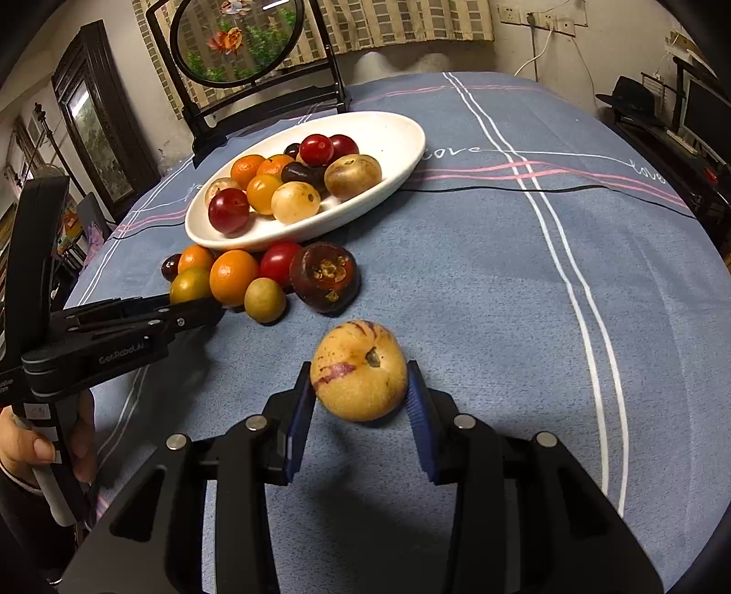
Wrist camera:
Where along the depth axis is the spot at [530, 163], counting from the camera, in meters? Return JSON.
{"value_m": 0.198}
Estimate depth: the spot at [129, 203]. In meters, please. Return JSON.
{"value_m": 1.231}
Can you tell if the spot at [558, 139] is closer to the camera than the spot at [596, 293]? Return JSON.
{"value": false}
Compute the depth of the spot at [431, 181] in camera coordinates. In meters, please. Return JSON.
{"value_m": 0.219}
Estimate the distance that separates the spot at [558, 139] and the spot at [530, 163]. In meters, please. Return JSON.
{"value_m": 0.093}
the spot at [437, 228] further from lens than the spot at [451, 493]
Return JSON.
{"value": true}
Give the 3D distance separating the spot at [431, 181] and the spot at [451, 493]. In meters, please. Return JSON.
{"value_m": 0.221}
